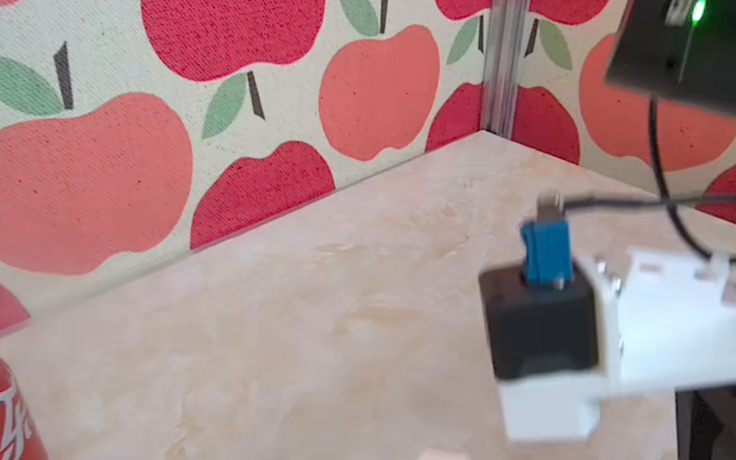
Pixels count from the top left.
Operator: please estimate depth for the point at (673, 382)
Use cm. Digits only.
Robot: 16.0
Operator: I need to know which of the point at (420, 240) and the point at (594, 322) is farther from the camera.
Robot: point at (420, 240)
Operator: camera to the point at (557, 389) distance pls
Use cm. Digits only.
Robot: 16.0
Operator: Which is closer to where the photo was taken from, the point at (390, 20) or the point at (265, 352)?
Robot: point at (265, 352)
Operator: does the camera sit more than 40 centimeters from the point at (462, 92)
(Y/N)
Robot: Y
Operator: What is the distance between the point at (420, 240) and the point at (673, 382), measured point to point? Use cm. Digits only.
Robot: 40.9
